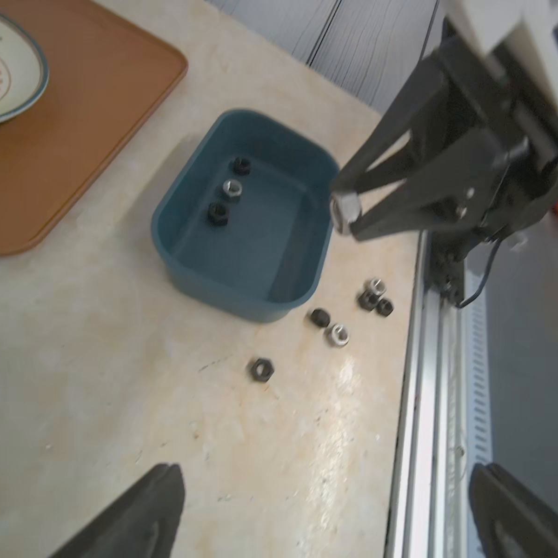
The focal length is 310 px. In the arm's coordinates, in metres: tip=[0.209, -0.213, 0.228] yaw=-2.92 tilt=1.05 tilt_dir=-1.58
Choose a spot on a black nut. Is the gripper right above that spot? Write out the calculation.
Black nut: pixel (261, 368)
Where the gripper would land: (224, 486)
Error right in the image ≈ 0.023 m
Error up in the image ≈ 0.097 m
Image right, in the arm's axes = (cos(yaw), sin(yaw)) = (cos(-2.92), sin(-2.92)) = (-0.976, -0.220)
Image up, in the arm's axes = (-sin(yaw), cos(yaw)) = (0.220, -0.976)
Move = error right * image right + error up * image up = 0.023 * (-0.976, -0.220) + 0.097 * (0.220, -0.976) = (-0.001, -0.100) m
New position = tip + move = (0.209, -0.213) + (-0.001, -0.100) = (0.208, -0.313) m
Length of the move = sqrt((-0.001)^2 + (-0.100)^2) = 0.100 m
Lined up (within 0.02 m)? 0.100 >= 0.02, so no
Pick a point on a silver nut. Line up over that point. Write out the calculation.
Silver nut: pixel (339, 335)
Where the gripper would land: (224, 486)
Error right in the image ≈ 0.113 m
Error up in the image ≈ 0.145 m
Image right, in the arm's axes = (cos(yaw), sin(yaw)) = (cos(-2.92), sin(-2.92)) = (-0.976, -0.220)
Image up, in the arm's axes = (-sin(yaw), cos(yaw)) = (0.220, -0.976)
Move = error right * image right + error up * image up = 0.113 * (-0.976, -0.220) + 0.145 * (0.220, -0.976) = (-0.078, -0.166) m
New position = tip + move = (0.209, -0.213) + (-0.078, -0.166) = (0.131, -0.379) m
Length of the move = sqrt((-0.078)^2 + (-0.166)^2) = 0.183 m
Already lined up (within 0.02 m)? 0.183 >= 0.02, so no
